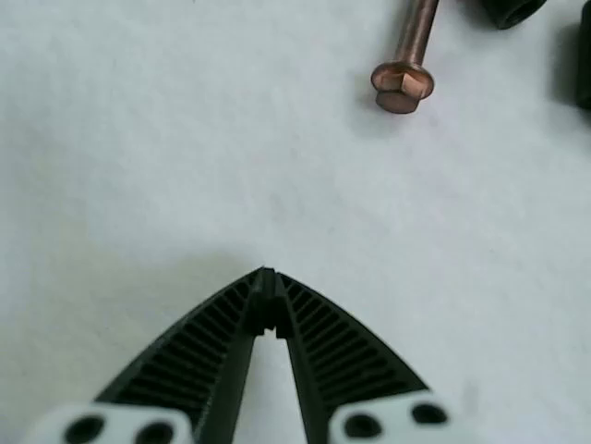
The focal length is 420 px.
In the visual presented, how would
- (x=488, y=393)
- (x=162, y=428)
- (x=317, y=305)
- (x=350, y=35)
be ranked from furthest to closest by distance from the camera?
(x=350, y=35)
(x=488, y=393)
(x=317, y=305)
(x=162, y=428)

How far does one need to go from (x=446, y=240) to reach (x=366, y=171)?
0.123 feet

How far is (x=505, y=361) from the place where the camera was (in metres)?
0.139

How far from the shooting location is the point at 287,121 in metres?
0.157

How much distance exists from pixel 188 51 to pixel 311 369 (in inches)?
5.22

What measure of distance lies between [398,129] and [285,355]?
3.56 inches

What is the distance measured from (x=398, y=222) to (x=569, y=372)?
7.3cm

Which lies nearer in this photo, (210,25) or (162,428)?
(162,428)

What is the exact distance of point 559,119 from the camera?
0.493 feet

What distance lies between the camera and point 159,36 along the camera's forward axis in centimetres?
16.7

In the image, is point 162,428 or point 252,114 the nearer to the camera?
point 162,428

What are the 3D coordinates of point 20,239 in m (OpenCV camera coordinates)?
(-0.104, 0.007, 0.157)

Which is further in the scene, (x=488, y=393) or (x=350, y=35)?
(x=350, y=35)

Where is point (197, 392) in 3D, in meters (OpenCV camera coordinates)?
(-0.020, 0.034, 0.082)

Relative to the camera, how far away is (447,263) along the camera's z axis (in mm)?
145

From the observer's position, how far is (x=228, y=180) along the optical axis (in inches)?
6.11

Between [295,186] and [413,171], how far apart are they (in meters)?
0.043

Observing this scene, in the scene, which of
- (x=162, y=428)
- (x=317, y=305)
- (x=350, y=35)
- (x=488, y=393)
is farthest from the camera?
(x=350, y=35)

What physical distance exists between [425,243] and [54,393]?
14.1cm

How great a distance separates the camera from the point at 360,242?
0.148 metres

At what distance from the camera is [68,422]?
70 mm

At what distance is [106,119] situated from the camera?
16.3 centimetres

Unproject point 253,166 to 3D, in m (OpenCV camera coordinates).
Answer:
(-0.016, -0.020, 0.155)
